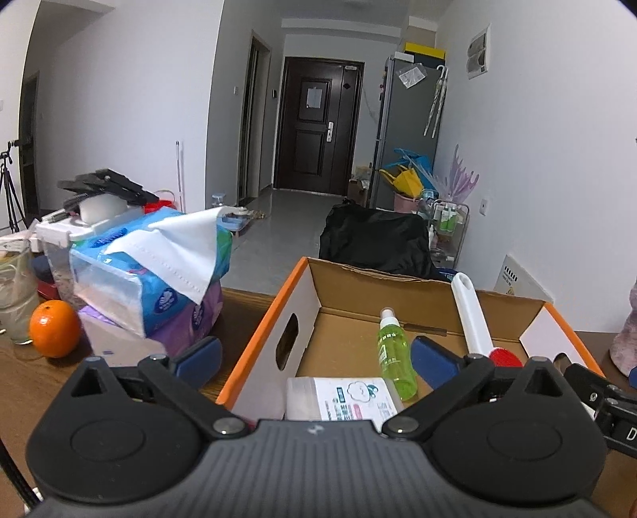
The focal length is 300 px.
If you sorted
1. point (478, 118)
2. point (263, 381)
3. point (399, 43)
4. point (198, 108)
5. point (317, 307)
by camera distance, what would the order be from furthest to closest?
point (399, 43) > point (198, 108) > point (478, 118) > point (317, 307) > point (263, 381)

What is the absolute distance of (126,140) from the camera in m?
2.198

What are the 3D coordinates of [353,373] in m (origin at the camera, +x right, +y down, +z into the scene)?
(0.035, 0.106, 0.279)

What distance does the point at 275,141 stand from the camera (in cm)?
418.9

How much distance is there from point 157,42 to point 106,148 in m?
1.144

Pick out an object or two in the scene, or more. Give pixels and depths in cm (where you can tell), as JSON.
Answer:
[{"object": "orange", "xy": [54, 334]}, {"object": "cardboard box", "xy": [398, 275]}, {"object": "clear-capped wipes pack", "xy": [342, 399]}, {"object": "green spray bottle", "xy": [392, 351], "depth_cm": 26.8}]

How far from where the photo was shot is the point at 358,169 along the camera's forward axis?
421.6 centimetres

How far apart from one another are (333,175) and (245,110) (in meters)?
1.732

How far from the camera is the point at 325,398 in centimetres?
19.5

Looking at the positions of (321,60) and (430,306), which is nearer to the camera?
(430,306)

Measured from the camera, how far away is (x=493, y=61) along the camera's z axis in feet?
4.090

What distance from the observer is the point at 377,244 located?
1.309 metres

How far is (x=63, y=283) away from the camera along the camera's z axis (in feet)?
0.834

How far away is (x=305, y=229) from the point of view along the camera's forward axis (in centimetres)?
291.7

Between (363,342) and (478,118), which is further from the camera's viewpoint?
(478,118)

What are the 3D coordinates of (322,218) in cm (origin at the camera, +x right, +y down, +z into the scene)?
(5.5, -53.2, 330.9)

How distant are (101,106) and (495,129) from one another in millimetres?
3327

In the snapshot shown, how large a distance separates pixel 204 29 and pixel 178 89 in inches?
22.90
